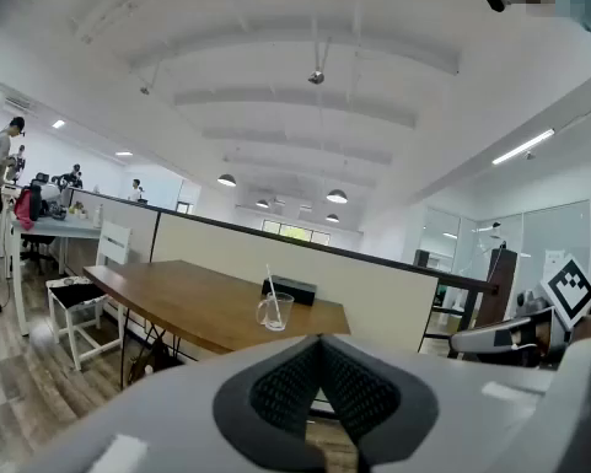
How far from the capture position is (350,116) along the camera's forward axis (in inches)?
126.13

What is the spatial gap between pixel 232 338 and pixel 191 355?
1099mm

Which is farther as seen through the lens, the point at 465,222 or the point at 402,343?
the point at 465,222

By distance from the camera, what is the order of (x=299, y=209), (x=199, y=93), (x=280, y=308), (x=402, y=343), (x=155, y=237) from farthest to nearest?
(x=299, y=209) > (x=199, y=93) > (x=155, y=237) > (x=402, y=343) > (x=280, y=308)

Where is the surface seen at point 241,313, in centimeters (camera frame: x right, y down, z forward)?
(-18.2, 25.2, 57.9)

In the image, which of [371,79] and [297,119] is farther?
[297,119]

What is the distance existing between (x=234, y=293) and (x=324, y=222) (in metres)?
5.530

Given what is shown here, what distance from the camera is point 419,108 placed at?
2.495m

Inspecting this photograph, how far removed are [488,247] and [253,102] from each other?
5776 mm

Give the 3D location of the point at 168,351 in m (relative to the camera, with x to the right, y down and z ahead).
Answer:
(-0.941, 0.812, 1.093)

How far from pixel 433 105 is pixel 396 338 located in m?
3.475

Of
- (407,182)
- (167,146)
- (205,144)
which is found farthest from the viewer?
(205,144)

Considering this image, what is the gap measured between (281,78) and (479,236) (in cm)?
521.8

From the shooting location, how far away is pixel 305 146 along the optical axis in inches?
178.02

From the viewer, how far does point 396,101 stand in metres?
2.566

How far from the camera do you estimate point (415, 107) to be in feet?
8.234

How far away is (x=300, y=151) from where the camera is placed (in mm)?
4763

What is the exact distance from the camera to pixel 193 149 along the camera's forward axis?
4.586 m

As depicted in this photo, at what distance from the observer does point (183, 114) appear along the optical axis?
12.847 ft

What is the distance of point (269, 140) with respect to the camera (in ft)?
14.584

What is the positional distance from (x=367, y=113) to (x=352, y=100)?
43.8 cm

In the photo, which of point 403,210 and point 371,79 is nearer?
point 371,79

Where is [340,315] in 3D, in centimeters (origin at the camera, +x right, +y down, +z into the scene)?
(19.4, 34.6, 75.2)
